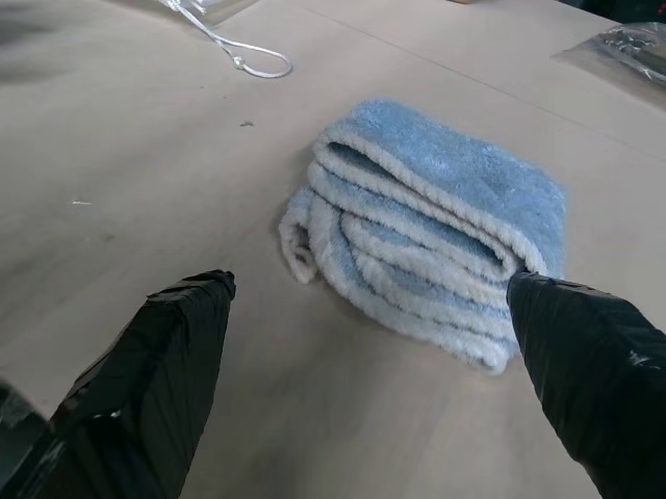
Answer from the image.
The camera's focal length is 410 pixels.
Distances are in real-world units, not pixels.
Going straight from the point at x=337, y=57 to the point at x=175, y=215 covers 217 mm.
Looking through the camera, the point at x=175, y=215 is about 194 mm away.
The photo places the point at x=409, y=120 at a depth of 227 mm.
